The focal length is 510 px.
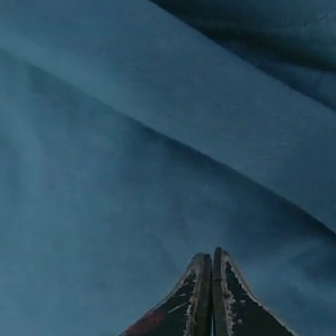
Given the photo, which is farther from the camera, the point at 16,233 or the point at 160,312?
the point at 16,233

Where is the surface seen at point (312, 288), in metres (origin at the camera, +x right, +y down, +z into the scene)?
(0.045, 0.038, 0.153)

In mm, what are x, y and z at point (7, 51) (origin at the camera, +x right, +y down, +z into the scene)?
(-53, -38, 176)

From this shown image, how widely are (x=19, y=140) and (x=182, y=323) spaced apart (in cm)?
11.6

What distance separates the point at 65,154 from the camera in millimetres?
178

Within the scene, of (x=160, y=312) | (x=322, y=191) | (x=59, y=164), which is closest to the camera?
(x=160, y=312)

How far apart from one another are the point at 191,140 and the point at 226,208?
2.6 cm

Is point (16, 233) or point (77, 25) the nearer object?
point (77, 25)

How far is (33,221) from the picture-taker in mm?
193

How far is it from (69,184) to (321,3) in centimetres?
10.2

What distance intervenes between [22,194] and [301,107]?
0.107 meters

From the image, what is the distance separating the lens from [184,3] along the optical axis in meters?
0.158

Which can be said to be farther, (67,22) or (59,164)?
(59,164)

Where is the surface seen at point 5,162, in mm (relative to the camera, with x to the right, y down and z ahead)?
(-58, -2, 191)

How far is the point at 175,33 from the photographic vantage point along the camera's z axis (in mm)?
150

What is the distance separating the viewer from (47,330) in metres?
0.198

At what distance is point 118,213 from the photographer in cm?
17.8

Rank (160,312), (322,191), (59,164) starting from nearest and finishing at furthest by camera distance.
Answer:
(160,312), (322,191), (59,164)

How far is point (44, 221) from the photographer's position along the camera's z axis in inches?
7.51

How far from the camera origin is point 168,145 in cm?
16.4

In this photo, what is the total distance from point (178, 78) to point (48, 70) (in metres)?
0.043

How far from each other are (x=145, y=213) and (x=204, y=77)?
2.06 inches

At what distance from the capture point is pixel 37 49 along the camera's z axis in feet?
0.535
